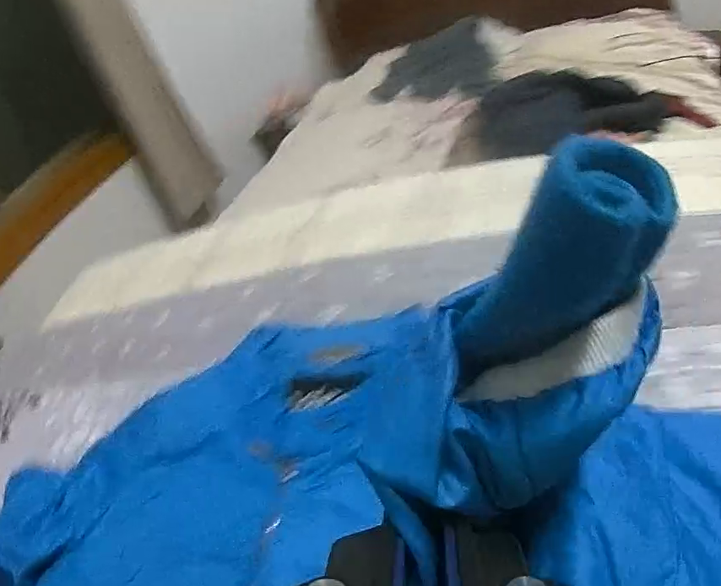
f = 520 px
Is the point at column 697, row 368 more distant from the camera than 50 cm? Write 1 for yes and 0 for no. 0
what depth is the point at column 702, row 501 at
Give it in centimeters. 20.7
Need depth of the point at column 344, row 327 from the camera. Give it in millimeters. 435
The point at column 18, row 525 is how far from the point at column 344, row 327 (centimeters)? 35.9
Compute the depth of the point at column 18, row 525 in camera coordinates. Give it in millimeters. 363
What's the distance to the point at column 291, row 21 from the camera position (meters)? 2.742
